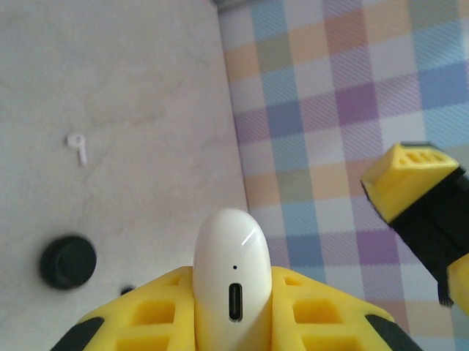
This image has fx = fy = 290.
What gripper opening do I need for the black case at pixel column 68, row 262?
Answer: 47mm
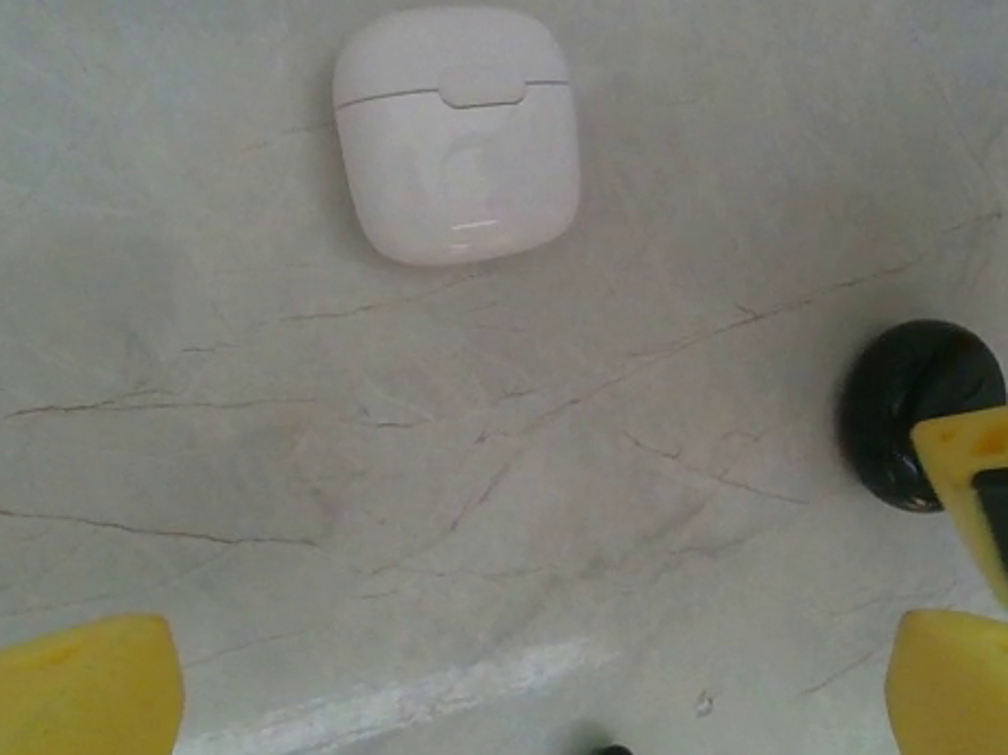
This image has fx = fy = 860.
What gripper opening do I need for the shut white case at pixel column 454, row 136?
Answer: 44mm
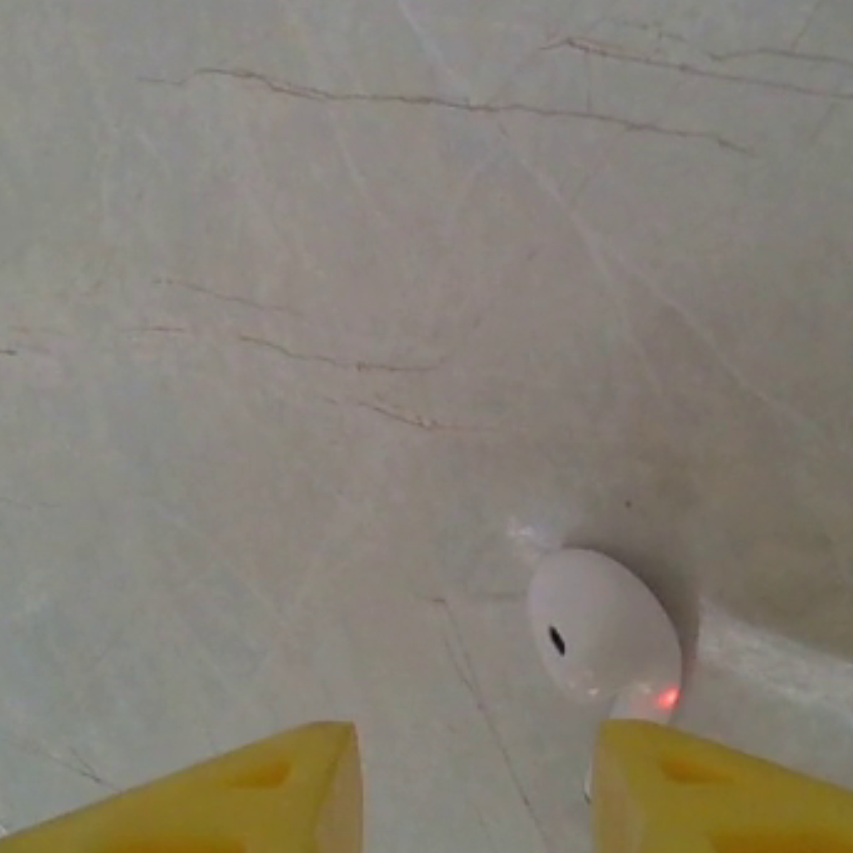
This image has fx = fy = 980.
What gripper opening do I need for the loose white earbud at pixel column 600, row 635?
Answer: 18mm
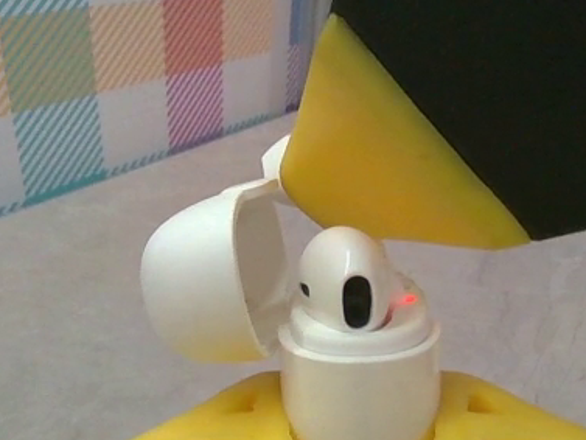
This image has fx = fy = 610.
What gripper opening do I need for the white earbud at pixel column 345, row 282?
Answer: 12mm
